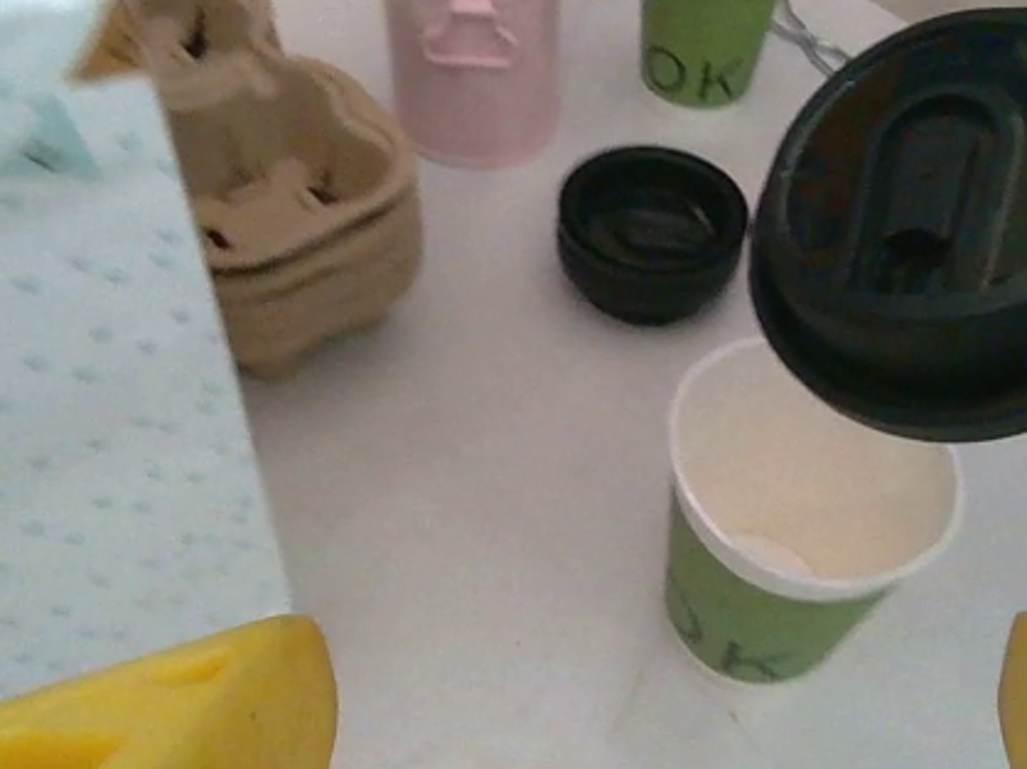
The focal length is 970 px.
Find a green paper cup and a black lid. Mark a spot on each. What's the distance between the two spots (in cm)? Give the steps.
Green paper cup: at (706, 1), depth ≈ 49.7 cm
Black lid: at (996, 207), depth ≈ 16.4 cm
Gap across the image ≈ 14.3 cm
Depth gap = 49.7 - 16.4 = 33.3 cm
Total distance = √(gap across the image² + depth gap²) = √(14.3² + 33.3²) = 36.2 cm
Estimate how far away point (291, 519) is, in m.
0.37
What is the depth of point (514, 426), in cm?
40.9
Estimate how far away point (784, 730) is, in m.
0.34
